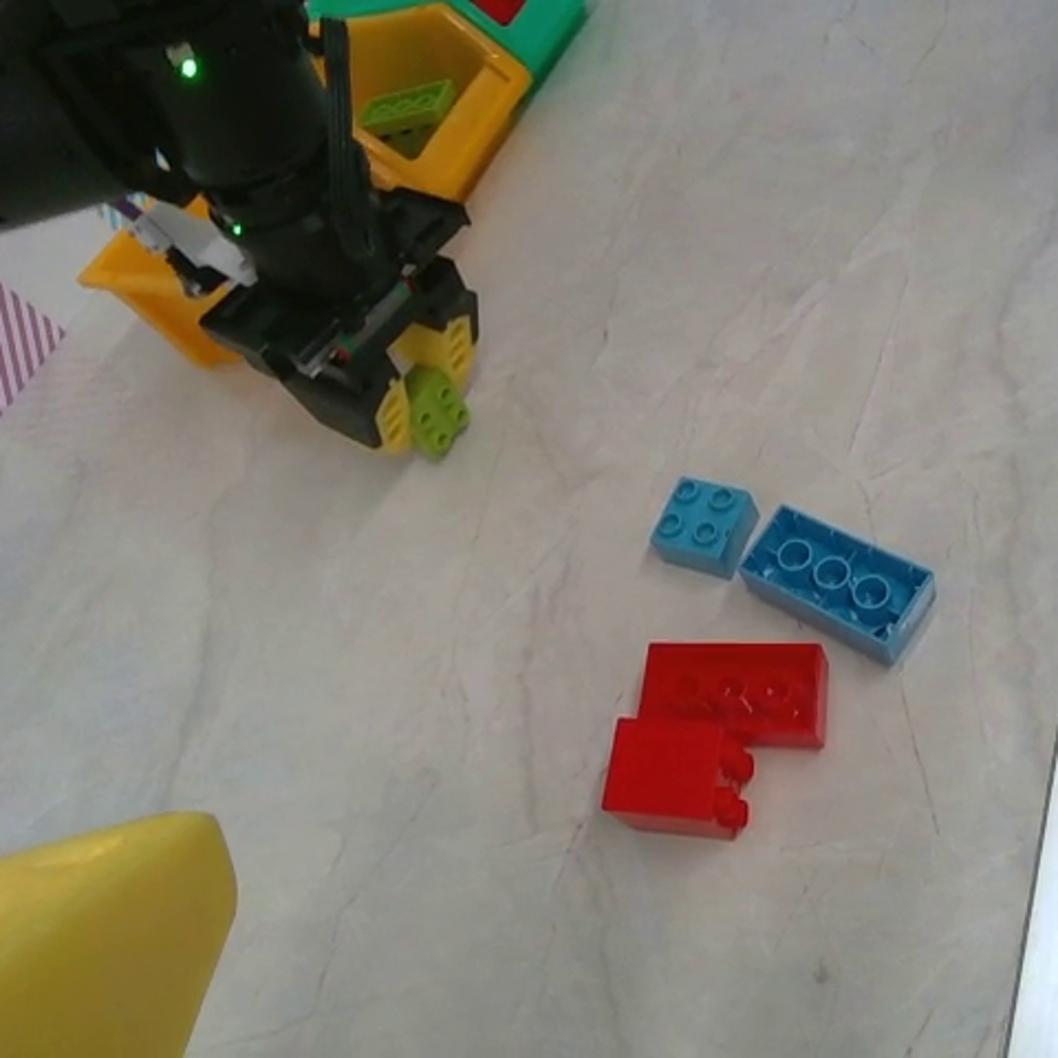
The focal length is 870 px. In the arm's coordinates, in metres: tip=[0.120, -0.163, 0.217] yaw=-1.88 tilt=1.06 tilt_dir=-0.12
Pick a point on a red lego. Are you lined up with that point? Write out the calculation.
Red lego: at (763, 688)
Spot straight below the gripper: (887, 1003)
Offset right in the image ≈ -0.025 m
Offset up in the image ≈ 0.096 m
Image right, in the arm's axes = (cos(yaw), sin(yaw)) = (cos(-1.88), sin(-1.88)) = (-0.304, -0.953)
Image up, in the arm's axes = (-sin(yaw), cos(yaw)) = (0.953, -0.304)
Move = offset right · image right + offset up · image up = -0.025 · (-0.304, -0.953) + 0.096 · (0.953, -0.304) = (0.099, -0.005) m
Target = tip + move = (0.120, -0.163) + (0.099, -0.005) = (0.219, -0.168) m
Distance to move = √(0.099² + (-0.005)²) = 0.099 m
Lined up (within 0.02 m)? 0.099 ≥ 0.02, so no
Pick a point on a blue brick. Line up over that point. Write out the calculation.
Blue brick: at (851, 589)
Spot straight below the gripper: (887, 1003)
Offset right in the image ≈ 0.009 m (as if seen from straight overhead; perspective puts the point's pixel left of the landing spot)
Offset up in the image ≈ 0.127 m
Image right, in the arm's axes = (cos(yaw), sin(yaw)) = (cos(-1.88), sin(-1.88)) = (-0.304, -0.953)
Image up, in the arm's axes = (-sin(yaw), cos(yaw)) = (0.953, -0.304)
Move = offset right · image right + offset up · image up = 0.009 · (-0.304, -0.953) + 0.127 · (0.953, -0.304) = (0.118, -0.047) m
Target = tip + move = (0.120, -0.163) + (0.118, -0.047) = (0.238, -0.210) m
Distance to move = √(0.118² + (-0.047)²) = 0.127 m
Lined up before the move (within 0.02 m)? 0.127 ≥ 0.02, so no
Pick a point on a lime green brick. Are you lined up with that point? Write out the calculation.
Lime green brick: at (439, 417)
Spot straight below the gripper: (887, 1003)
Offset right in the image ≈ -0.173 m
Offset up in the image ≈ 0.256 m
Image right, in the arm's axes = (cos(yaw), sin(yaw)) = (cos(-1.88), sin(-1.88)) = (-0.304, -0.953)
Image up, in the arm's axes = (-sin(yaw), cos(yaw)) = (0.953, -0.304)
Move = offset right · image right + offset up · image up = -0.173 · (-0.304, -0.953) + 0.256 · (0.953, -0.304) = (0.297, 0.087) m
Target = tip + move = (0.120, -0.163) + (0.297, 0.087) = (0.417, -0.076) m
Distance to move = √(0.297² + 0.087²) = 0.309 m
Lined up (within 0.02 m)? 0.309 ≥ 0.02, so no
